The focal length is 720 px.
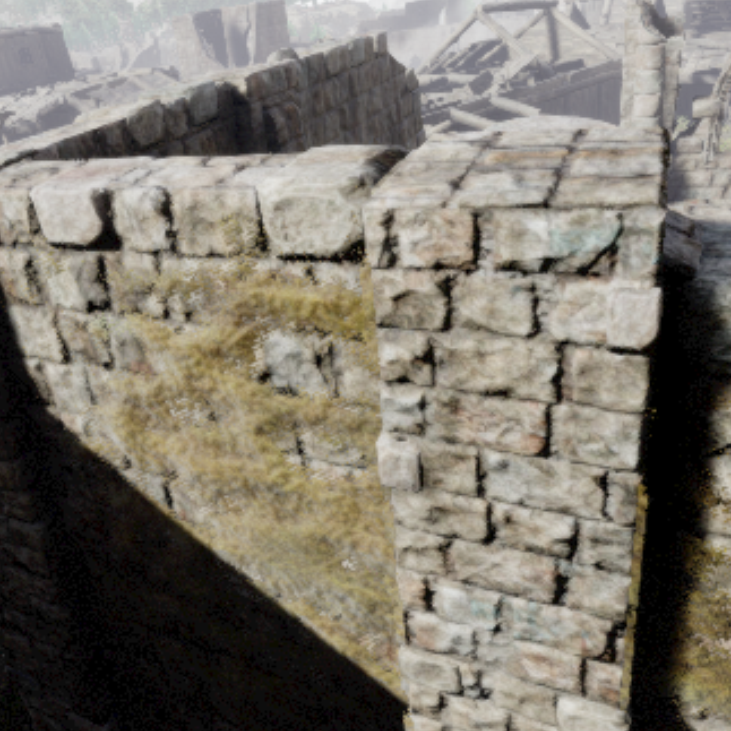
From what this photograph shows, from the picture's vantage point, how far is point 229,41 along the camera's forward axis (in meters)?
54.3

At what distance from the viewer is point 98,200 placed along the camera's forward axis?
4.48 metres

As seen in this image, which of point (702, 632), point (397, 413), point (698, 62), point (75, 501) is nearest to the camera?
point (397, 413)

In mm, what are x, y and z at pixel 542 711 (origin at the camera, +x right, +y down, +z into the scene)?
(1037, 2114, 4830)

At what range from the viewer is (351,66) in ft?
40.9

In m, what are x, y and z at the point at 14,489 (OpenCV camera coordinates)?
(-3.08, 1.09, 6.02)

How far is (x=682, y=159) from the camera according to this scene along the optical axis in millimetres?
21254

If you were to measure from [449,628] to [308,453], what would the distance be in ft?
4.51

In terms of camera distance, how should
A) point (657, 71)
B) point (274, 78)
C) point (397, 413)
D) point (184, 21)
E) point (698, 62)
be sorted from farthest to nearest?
point (184, 21)
point (698, 62)
point (657, 71)
point (274, 78)
point (397, 413)

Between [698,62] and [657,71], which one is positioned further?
[698,62]

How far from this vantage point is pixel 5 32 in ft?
129

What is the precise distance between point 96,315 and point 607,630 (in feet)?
12.4

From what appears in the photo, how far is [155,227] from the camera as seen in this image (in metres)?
4.46

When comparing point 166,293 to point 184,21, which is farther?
point 184,21

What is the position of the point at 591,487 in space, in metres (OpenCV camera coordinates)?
(1.10, 0.60, 3.91)

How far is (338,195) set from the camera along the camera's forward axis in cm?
388

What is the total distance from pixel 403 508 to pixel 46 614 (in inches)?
174

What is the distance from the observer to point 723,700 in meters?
4.67

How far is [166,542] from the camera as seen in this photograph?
5932 mm

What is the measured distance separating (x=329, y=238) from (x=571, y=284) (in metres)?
1.32

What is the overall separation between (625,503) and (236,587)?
10.8 feet

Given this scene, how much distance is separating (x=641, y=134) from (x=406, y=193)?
1.38m
